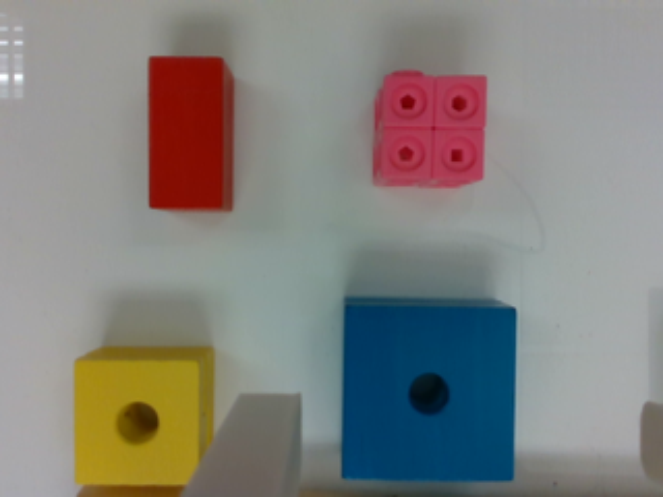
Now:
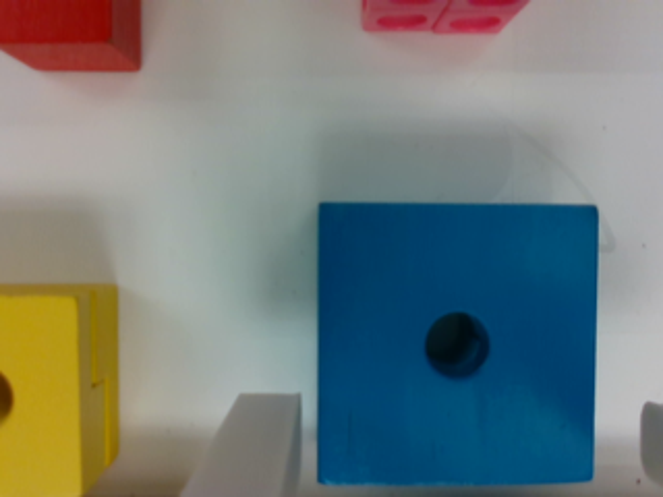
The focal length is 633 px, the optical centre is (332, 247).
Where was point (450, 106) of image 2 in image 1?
[430, 234]
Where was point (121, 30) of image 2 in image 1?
[225, 196]
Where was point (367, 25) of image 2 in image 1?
[377, 182]
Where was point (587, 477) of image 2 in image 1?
[509, 478]
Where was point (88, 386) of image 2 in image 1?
[201, 415]
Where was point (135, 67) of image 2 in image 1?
[229, 209]
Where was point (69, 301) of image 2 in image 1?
[194, 363]
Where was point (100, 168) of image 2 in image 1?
[205, 273]
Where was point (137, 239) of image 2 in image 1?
[227, 318]
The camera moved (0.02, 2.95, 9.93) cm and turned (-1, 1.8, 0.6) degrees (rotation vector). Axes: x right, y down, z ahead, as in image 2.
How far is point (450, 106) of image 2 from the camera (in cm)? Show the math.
Same point in image 1: (430, 234)
Lens distortion: small
With the camera's turn undone = (430, 234) rotated by (1, -1.8, -0.6) degrees = (410, 222)
Parallax in y = 222 − 106 = 116 px
Pixels from centre = 222 − 247 = -25 px
Depth = (focal length × move down − pixels from centre × move ahead) ÷ parallax = (633 × 2.95 − (-25) × 9.93) ÷ 116 = (1867.35 − (-248.25)) ÷ 116 = 2115.6 ÷ 116 = 18.2 cm
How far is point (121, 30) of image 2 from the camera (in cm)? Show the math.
Same point in image 1: (225, 196)
Lens distortion: small
With the camera's turn undone = (225, 196) rotated by (1, -1.8, -0.6) degrees = (204, 186)
Parallax in y = 186 − 30 = 156 px
Pixels from centre = 186 − 247 = -61 px
Depth = (focal length × move down − pixels from centre × move ahead) ÷ parallax = (633 × 2.95 − (-61) × 9.93) ÷ 156 = (1867.35 − (-605.73)) ÷ 156 = 2473.08 ÷ 156 = 15.9 cm
